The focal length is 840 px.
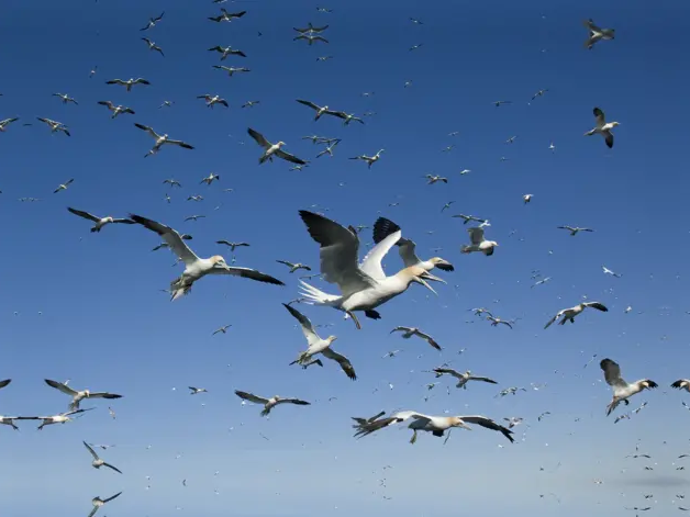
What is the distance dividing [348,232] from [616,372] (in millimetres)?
15665

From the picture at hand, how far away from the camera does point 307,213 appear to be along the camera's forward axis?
1799cm

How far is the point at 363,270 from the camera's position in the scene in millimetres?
19515

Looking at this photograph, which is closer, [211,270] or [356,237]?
[356,237]

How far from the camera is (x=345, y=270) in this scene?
63.3 feet

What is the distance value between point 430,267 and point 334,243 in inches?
131

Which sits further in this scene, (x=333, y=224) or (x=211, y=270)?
(x=211, y=270)

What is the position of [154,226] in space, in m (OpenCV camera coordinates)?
(-5.15, -0.86, 22.73)

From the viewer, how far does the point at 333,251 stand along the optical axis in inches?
741

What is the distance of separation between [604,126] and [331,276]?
787 inches

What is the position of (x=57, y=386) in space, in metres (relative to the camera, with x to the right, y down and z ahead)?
(-11.84, 5.30, 34.67)

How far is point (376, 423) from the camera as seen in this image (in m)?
18.5

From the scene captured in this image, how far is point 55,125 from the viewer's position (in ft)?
123

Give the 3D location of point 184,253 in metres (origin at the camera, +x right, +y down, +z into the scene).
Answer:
(-4.51, -0.15, 23.55)

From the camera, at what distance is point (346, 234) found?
60.2 ft

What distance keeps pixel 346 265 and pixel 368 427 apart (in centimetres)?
365

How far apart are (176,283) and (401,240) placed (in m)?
8.93

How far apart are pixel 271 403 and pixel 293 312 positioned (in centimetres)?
562

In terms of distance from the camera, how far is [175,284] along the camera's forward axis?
78.4 feet

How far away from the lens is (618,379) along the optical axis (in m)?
30.0
